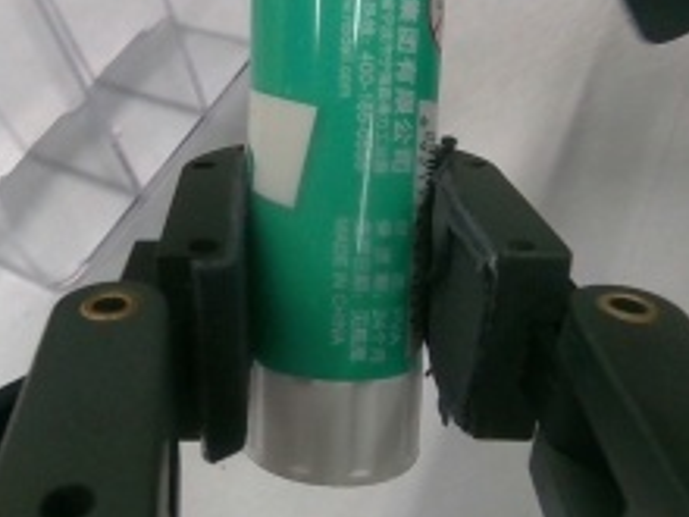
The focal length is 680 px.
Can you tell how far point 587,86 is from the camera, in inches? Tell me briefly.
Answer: From where the picture was taken, point 587,86 is about 9.3 inches away.
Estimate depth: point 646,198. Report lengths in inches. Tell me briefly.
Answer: Point 646,198 sits 8.1 inches from the camera.
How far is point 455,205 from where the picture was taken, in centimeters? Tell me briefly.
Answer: The distance from the camera to point 455,205 is 9.3 centimeters.
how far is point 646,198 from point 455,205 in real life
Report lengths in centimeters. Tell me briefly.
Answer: Measured point to point, point 455,205 and point 646,198 are 13.5 centimeters apart.
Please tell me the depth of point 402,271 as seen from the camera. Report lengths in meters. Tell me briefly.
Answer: Point 402,271 lies at roughly 0.097 meters from the camera.
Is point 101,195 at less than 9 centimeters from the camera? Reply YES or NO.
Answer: NO
